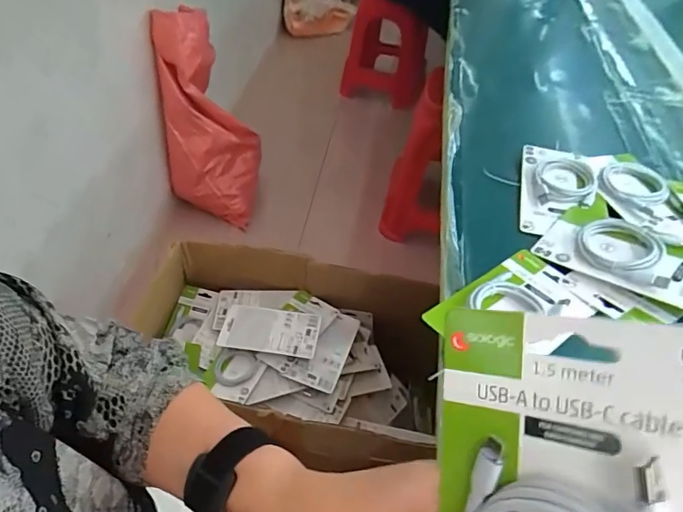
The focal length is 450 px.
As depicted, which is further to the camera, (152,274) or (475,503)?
(152,274)

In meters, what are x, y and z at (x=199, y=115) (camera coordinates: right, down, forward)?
(-0.453, -0.442, 1.411)

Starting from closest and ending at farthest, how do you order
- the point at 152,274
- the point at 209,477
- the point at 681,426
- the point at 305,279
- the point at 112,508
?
the point at 681,426 → the point at 209,477 → the point at 112,508 → the point at 305,279 → the point at 152,274

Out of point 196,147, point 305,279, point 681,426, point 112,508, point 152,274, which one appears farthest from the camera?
point 196,147

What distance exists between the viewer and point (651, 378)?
0.172 m

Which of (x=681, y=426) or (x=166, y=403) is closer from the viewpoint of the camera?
(x=681, y=426)

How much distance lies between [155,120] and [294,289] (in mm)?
852

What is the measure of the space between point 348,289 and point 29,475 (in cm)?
70.0

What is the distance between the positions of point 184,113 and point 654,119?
47.14 inches

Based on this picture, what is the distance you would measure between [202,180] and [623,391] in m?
1.478

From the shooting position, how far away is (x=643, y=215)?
570mm

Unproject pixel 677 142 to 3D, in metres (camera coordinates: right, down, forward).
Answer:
(0.526, -0.177, 0.757)

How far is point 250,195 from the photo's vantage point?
5.288ft

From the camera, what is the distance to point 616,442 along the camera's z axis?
178 mm

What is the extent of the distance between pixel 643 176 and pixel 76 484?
70.2 centimetres

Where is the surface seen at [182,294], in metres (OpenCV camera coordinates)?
(-0.344, 0.085, 0.938)

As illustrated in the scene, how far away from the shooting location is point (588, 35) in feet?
3.183

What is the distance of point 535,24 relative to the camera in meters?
1.261

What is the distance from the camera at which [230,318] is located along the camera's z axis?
32.99 inches

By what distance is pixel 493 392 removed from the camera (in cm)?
20.0

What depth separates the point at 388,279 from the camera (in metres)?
0.844

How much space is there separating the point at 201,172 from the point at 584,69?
1106mm

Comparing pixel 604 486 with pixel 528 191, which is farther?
pixel 528 191
